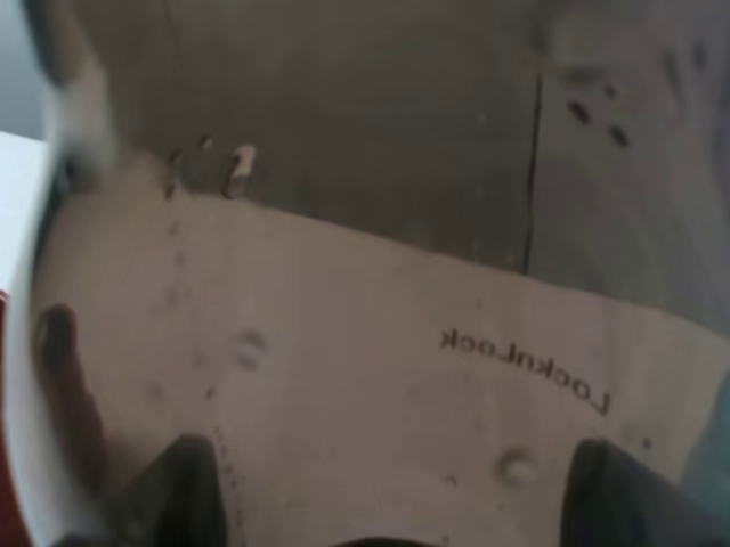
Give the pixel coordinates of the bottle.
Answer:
(376, 286)

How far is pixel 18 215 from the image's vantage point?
1.554 feet

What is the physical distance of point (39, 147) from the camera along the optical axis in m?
0.552
